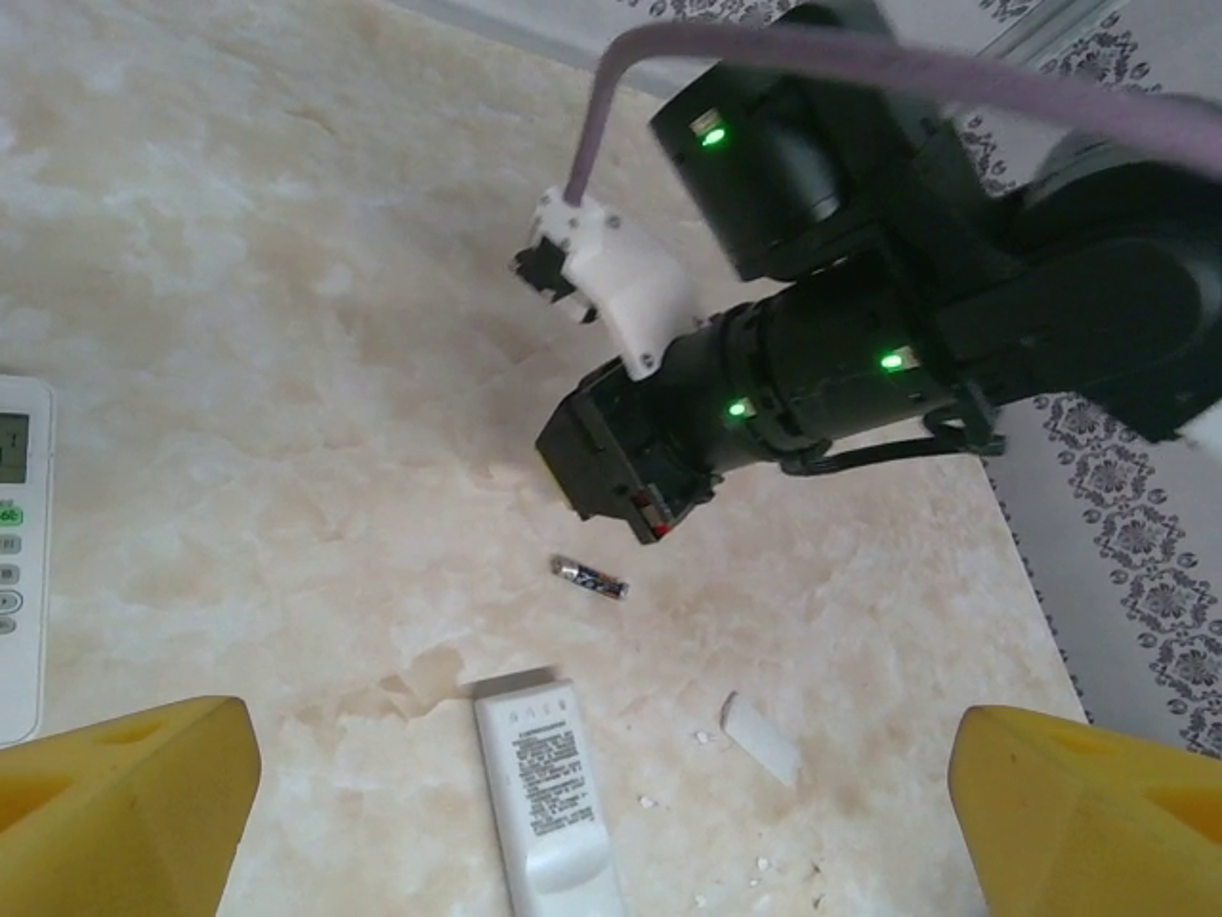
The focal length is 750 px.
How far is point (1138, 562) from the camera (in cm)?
67.8
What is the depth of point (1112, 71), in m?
0.683
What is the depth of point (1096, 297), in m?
0.172
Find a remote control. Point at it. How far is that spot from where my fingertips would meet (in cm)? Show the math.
Where the fingertips would meet: pixel (604, 739), depth ≈ 9.4 cm
Remote control: pixel (550, 788), depth ≈ 32.8 cm
Ahead = object depth - fingertip depth = 32.8 - 9.4 = 23.4 cm
Right of the fingertips ≈ -2.2 cm
Down from the fingertips ≈ 10.7 cm
Straight-line distance = sqrt(ahead^2 + right^2 + down^2) = sqrt(23.4^2 + (-2.2)^2 + 10.7^2) = 25.8 cm
